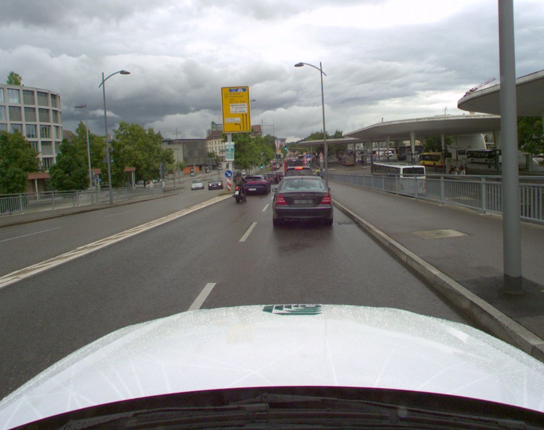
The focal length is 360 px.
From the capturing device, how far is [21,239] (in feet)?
34.3

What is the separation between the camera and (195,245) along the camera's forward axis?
7.74m

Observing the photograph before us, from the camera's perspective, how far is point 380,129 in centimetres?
4260

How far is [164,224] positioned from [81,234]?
7.27ft

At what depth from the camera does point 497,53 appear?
345 cm

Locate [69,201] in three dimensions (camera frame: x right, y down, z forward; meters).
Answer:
(-12.24, -0.94, 22.31)

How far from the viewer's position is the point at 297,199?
9.32 meters

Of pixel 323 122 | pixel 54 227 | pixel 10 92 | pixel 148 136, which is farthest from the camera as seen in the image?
pixel 10 92

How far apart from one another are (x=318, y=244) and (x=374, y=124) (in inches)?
1498

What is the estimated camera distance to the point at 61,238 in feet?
31.9

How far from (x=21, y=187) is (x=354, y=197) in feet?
55.0

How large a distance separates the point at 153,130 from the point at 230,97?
41.9m

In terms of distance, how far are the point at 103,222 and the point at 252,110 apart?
59.2ft

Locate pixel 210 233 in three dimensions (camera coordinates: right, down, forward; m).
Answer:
(-1.53, 0.41, 9.23)

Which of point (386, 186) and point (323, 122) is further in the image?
point (323, 122)

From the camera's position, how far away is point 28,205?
61.7 ft

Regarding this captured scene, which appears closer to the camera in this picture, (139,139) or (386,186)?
(386,186)

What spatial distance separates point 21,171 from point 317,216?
658 inches

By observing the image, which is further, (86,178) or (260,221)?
(86,178)

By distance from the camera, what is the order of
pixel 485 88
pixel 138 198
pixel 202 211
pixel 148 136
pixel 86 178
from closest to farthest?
pixel 202 211 < pixel 485 88 < pixel 86 178 < pixel 138 198 < pixel 148 136

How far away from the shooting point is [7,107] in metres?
73.9

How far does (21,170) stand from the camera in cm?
1846

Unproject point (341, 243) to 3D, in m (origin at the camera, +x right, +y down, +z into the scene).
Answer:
(1.48, 0.57, 7.53)
